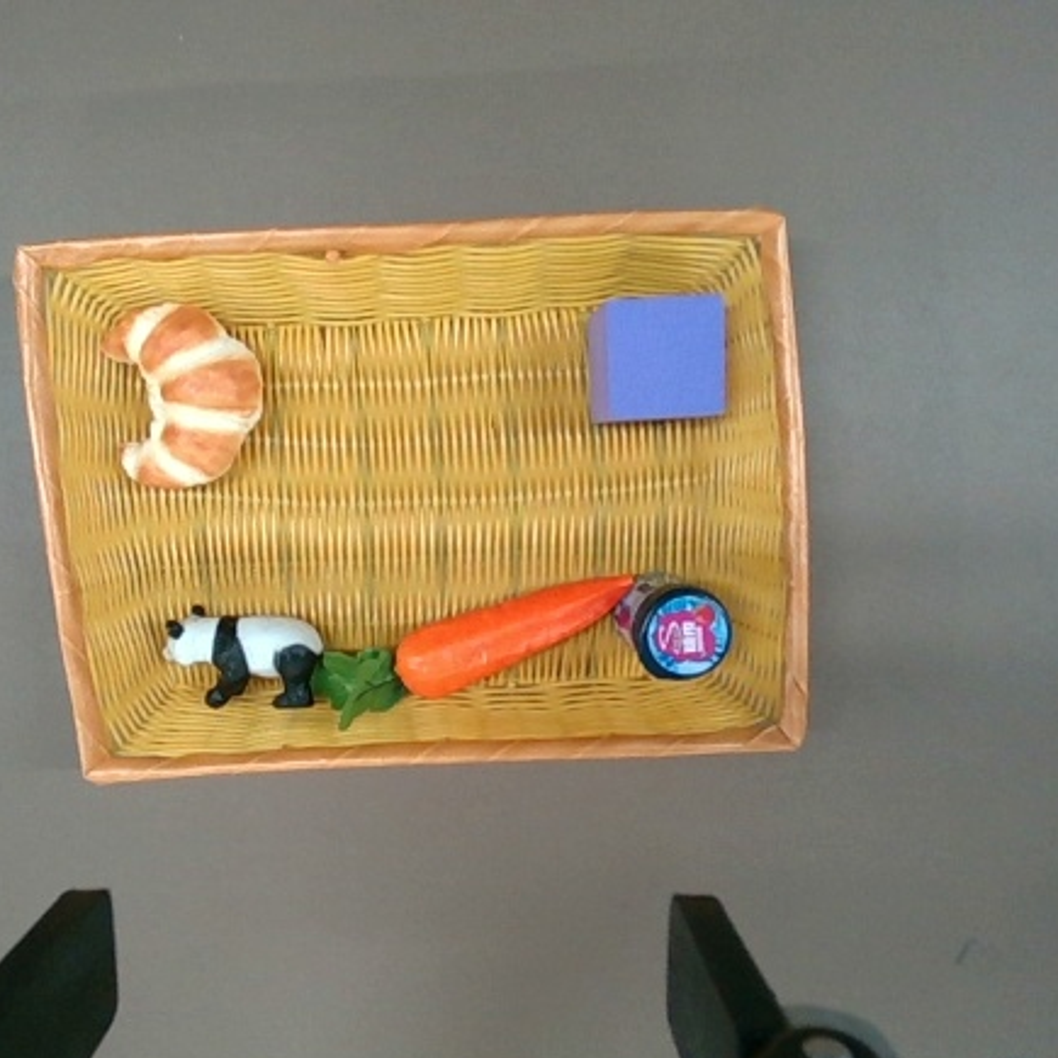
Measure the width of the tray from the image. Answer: 278 mm
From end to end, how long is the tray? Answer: 397 mm
